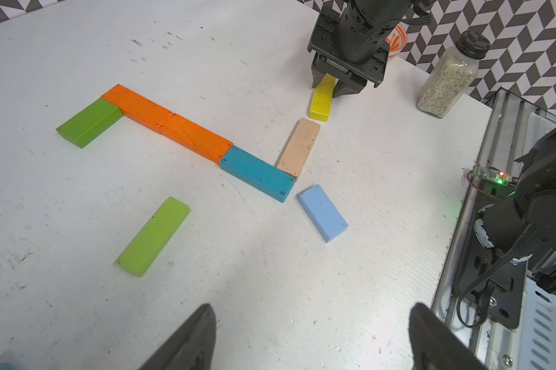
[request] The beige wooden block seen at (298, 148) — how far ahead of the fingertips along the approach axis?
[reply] 0.250 m
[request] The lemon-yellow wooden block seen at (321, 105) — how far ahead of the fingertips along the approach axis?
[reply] 0.316 m
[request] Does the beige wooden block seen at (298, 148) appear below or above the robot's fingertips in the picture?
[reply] above
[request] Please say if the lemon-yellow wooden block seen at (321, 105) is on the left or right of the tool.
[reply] right
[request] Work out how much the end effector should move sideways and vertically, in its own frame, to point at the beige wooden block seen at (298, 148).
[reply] 0.004 m left; 0.048 m down
